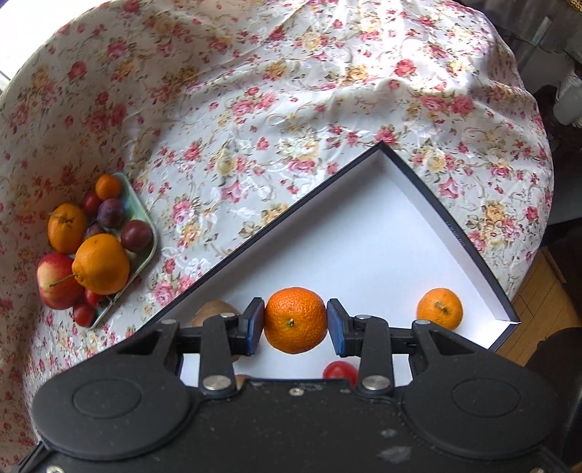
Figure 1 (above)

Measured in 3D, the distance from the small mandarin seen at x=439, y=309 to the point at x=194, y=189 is 27.2 cm.
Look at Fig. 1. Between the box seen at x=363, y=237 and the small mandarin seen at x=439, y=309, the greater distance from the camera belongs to the box.
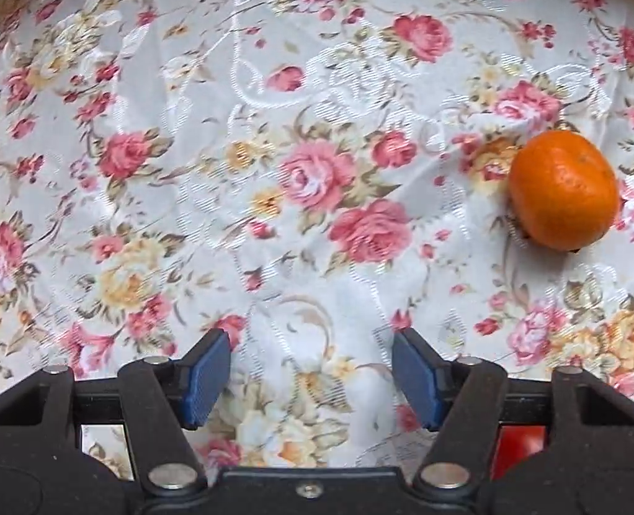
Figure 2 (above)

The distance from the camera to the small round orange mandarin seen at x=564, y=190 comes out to 13.6 cm.
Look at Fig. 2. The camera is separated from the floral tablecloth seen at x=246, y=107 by 17.9 cm.
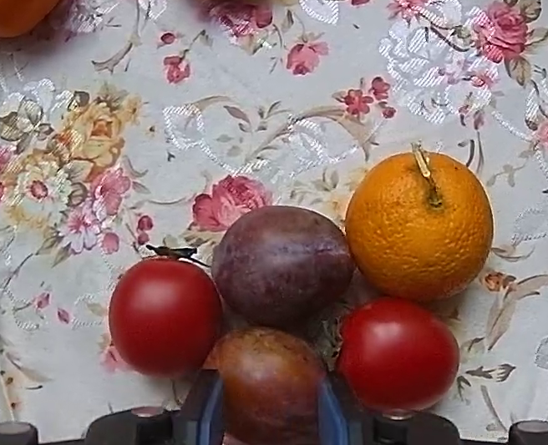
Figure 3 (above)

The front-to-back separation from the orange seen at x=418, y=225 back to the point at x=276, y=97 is 4.1 cm.
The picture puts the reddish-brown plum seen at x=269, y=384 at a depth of 14.1 cm.
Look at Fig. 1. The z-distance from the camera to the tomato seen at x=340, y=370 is 20.7 cm.
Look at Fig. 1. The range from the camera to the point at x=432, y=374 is 5.5 cm.
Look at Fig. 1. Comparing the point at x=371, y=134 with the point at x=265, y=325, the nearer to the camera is the point at x=265, y=325.
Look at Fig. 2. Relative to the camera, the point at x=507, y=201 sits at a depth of 16.5 cm.
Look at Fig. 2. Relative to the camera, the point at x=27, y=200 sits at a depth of 18.4 cm.
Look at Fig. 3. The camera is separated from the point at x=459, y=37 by 20.1 cm.
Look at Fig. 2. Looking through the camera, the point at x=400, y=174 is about 16.8 cm away.
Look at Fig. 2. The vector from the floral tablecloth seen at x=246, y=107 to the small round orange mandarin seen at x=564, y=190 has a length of 12.4 cm.
